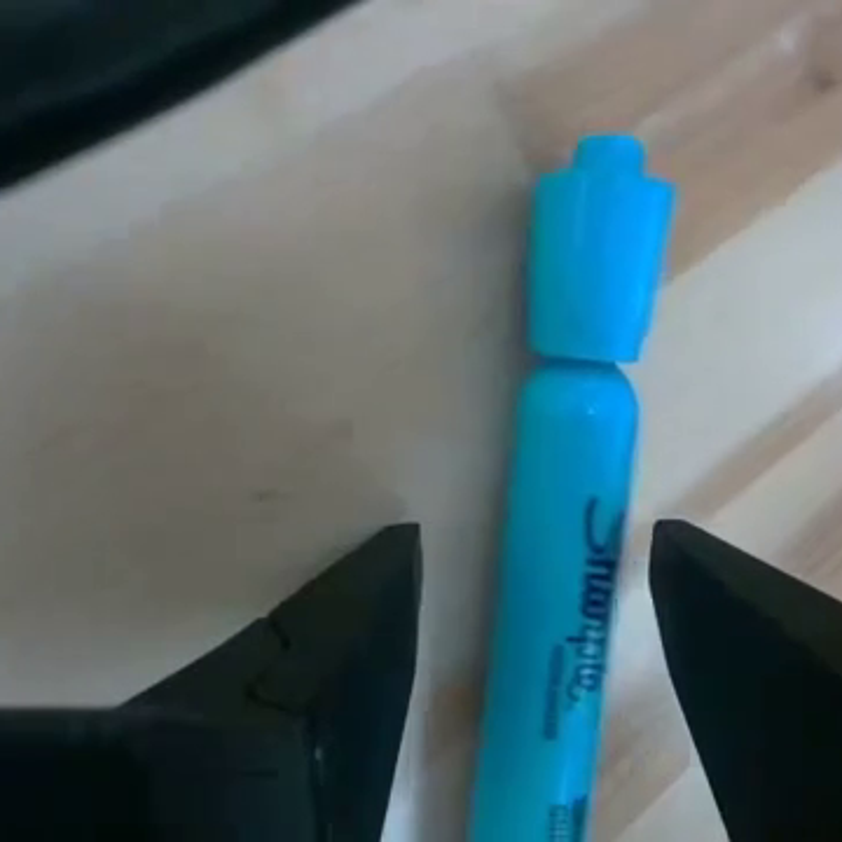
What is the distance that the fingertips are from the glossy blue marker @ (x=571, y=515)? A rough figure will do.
0.02 m
